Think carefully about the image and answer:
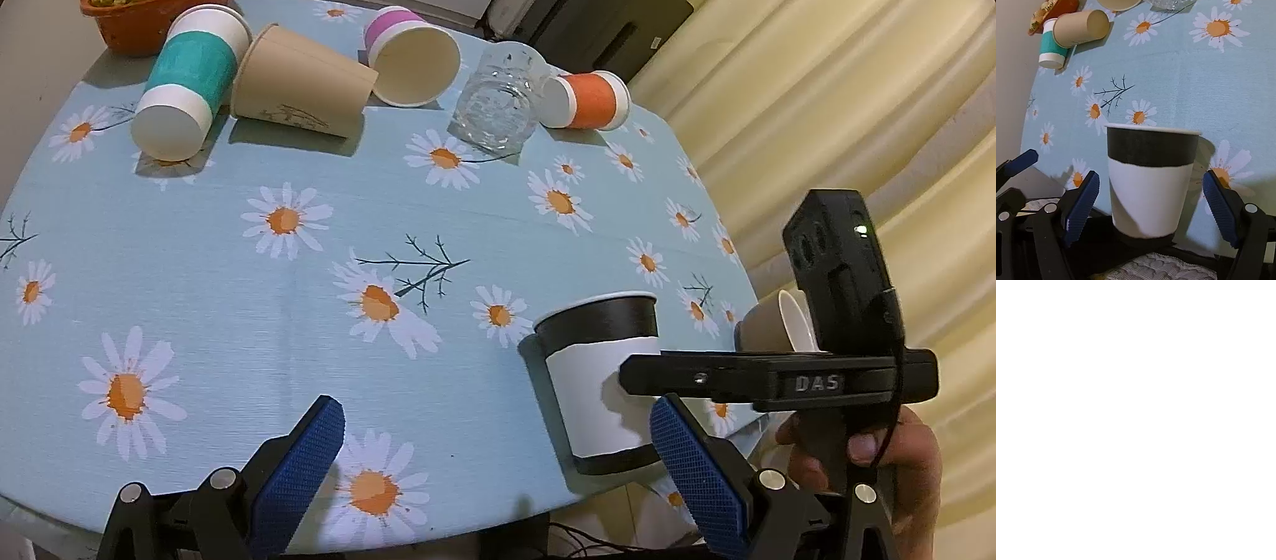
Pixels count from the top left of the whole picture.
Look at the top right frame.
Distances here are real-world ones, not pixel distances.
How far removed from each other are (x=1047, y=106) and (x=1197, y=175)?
1.036ft

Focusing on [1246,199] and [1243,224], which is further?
[1246,199]

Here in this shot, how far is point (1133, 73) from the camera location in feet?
0.657

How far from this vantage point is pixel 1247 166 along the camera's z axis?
120mm

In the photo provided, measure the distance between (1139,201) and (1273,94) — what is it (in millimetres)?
137

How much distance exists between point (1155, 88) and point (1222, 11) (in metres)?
0.124

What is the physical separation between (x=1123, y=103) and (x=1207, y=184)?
136 millimetres

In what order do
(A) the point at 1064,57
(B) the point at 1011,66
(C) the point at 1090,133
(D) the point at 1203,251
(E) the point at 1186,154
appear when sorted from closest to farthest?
(E) the point at 1186,154 < (D) the point at 1203,251 < (C) the point at 1090,133 < (A) the point at 1064,57 < (B) the point at 1011,66

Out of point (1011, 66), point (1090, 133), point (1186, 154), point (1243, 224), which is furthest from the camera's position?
point (1011, 66)

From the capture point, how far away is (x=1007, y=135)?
0.571 metres

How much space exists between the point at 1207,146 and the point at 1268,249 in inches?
4.54

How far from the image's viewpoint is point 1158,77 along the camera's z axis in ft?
0.589

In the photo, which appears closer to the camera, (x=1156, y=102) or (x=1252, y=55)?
(x=1252, y=55)

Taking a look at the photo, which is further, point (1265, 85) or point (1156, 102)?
point (1156, 102)

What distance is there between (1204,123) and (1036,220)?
14.4 cm

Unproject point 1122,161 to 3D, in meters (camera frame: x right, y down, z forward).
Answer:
(-0.008, 0.014, 0.107)

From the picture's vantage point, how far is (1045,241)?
56 mm

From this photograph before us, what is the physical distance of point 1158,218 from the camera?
0.362 ft

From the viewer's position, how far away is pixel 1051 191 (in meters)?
0.775

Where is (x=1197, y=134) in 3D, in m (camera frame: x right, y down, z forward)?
(0.040, -0.003, 0.110)

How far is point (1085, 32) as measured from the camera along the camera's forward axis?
0.717 feet

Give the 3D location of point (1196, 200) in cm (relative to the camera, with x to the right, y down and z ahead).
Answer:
(5.3, 5.4, 14.2)

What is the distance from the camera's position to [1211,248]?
0.126 m
